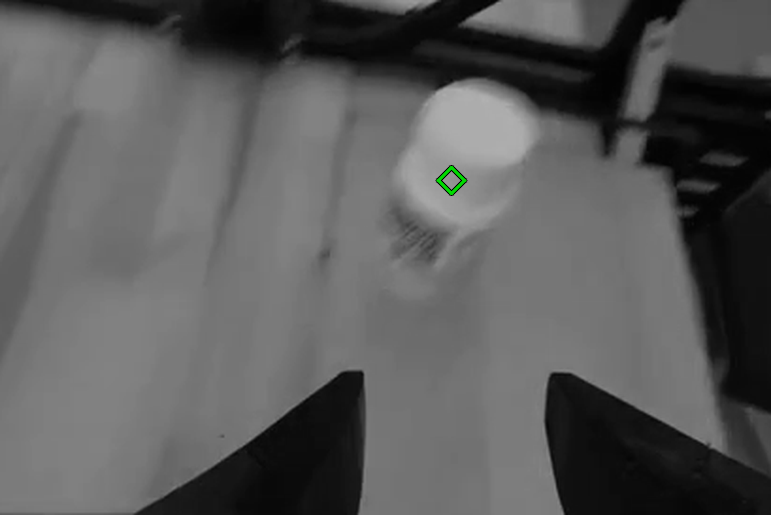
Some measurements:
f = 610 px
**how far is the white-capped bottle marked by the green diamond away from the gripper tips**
147 millimetres.

